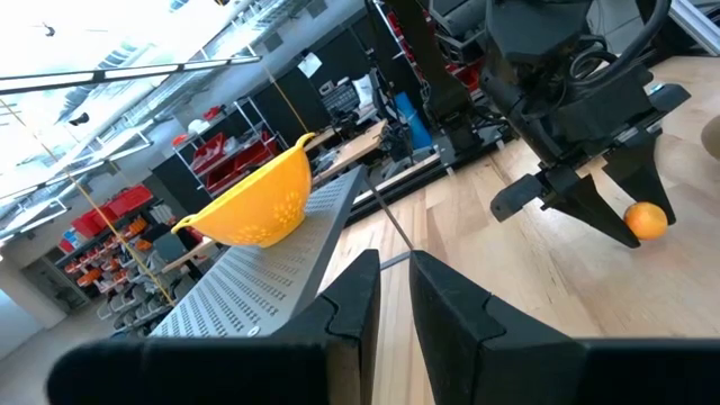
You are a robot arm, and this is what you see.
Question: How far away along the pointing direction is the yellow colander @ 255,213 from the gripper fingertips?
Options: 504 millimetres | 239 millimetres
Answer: 239 millimetres

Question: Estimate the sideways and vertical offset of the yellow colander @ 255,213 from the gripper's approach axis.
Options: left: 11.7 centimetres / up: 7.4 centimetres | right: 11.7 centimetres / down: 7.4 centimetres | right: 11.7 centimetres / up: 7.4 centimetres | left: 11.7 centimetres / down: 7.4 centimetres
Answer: left: 11.7 centimetres / down: 7.4 centimetres

